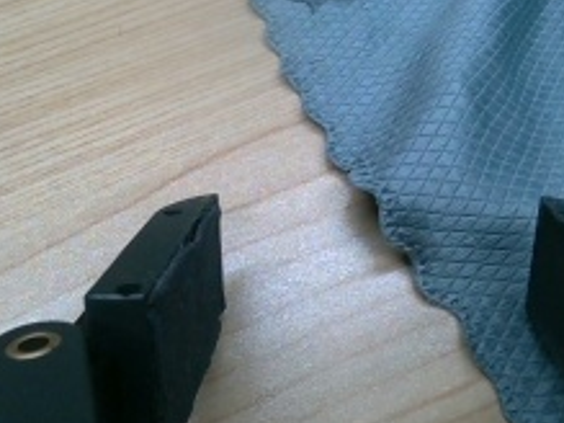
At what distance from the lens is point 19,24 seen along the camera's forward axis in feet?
0.489

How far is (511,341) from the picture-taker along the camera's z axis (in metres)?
0.088

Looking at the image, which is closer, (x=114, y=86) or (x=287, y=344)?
(x=287, y=344)

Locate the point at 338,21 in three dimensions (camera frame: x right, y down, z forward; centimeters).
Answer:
(1.5, -4.9, 14.3)

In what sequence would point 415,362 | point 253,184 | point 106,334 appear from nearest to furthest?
point 106,334 → point 415,362 → point 253,184

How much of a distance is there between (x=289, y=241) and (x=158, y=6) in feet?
0.260

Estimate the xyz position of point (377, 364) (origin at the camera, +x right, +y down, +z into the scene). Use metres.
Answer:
(0.017, 0.027, 0.099)

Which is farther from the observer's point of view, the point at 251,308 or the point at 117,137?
the point at 117,137

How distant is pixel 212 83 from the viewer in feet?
0.444

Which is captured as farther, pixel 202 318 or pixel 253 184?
pixel 253 184

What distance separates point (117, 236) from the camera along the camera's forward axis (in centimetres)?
11.6

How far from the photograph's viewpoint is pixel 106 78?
13.8 centimetres

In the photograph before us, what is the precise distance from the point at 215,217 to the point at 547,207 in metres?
0.052

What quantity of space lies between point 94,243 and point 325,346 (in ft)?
0.168

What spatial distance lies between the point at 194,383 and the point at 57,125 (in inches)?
3.06

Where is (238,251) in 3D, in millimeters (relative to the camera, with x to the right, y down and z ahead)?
(-9, 8, 112)

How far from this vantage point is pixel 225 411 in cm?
9.7

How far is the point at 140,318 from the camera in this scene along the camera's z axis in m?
0.067

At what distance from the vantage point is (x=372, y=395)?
0.317ft

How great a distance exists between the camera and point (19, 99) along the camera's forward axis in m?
0.136

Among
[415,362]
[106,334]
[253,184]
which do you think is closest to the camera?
[106,334]

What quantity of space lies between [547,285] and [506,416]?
0.084ft
